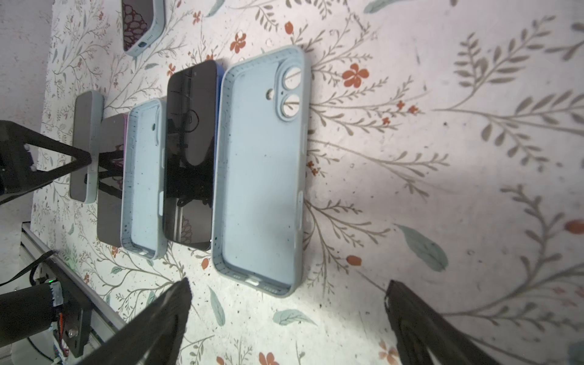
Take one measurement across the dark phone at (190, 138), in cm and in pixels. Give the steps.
Physical span ≈ 14.7 cm
Opposite edges: (183, 244), (195, 65)
Apparent span = √((195 − 183)² + (244 − 65)²) = 179 px
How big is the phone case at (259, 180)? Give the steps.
Physical span ≈ 15.7 cm
Opposite edges: (255, 287), (266, 53)
Apparent span = √((266 − 255)² + (287 − 53)²) = 234 px
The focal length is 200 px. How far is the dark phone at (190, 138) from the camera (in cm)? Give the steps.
Depth = focal length × physical span / apparent span = 200 × 14.7 / 179 = 16.4 cm
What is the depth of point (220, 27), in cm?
18.0
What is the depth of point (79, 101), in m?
0.303
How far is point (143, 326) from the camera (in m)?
0.066
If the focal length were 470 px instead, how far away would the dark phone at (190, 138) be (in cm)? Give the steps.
Depth = focal length × physical span / apparent span = 470 × 14.7 / 179 = 38.6 cm
